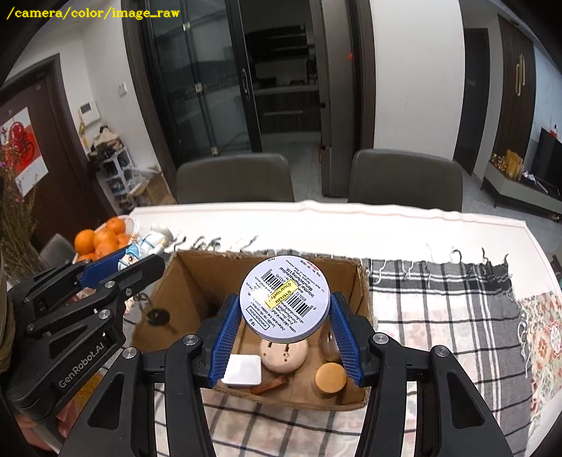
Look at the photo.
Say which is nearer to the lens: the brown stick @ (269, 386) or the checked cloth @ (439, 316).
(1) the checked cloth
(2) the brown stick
2
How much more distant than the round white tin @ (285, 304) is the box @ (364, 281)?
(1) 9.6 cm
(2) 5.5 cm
1
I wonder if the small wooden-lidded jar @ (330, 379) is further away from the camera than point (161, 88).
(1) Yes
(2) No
2
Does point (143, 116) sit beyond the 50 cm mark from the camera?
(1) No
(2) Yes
2
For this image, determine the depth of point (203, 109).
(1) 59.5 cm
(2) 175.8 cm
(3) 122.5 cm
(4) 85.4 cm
3
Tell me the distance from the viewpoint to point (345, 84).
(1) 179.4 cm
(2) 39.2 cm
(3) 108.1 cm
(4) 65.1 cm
3
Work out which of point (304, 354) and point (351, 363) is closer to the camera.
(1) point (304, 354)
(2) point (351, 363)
2
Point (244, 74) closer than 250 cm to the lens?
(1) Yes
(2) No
1
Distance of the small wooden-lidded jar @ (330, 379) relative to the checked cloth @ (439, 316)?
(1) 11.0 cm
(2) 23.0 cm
2
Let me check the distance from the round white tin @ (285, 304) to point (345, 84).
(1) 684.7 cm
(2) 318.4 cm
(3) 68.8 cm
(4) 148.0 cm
4
